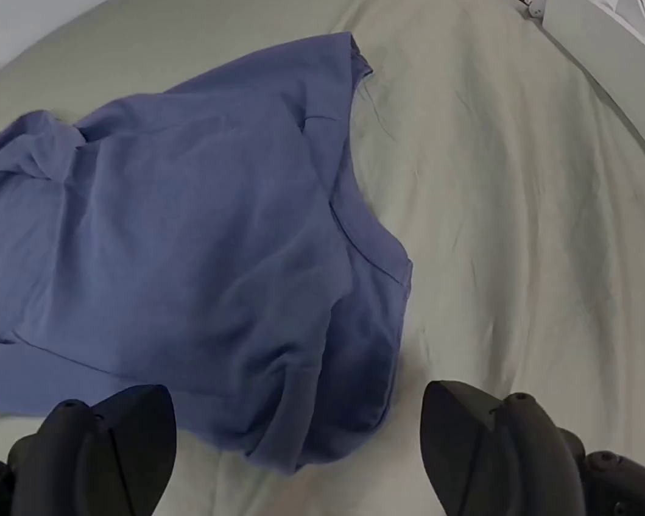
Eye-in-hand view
Input: Which one is more in the foreground, the spot at x=258, y=326 or the spot at x=249, y=511?
Output: the spot at x=249, y=511
Input: What's the depth to the spot at x=361, y=196? Roughly is fine.
Output: 186 millimeters
Input: Find the distance between the spot at x=235, y=414 and the camera. Roughly is fine.
Output: 137 millimeters
Input: I'm checking: the spot at x=225, y=217 further than 400 millimeters from the camera? Return a boolean.
Output: false
Input: the depth at the spot at x=381, y=281? Roughly is fine.
Output: 160 millimeters
Input: Please compute the straight-line distance between the spot at x=235, y=414 and the spot at x=381, y=281. Roughly is fine.
Output: 89 millimeters
Input: Give the depth of the spot at x=433, y=155 relative to the camera. Roughly is fine.
Output: 196 millimeters
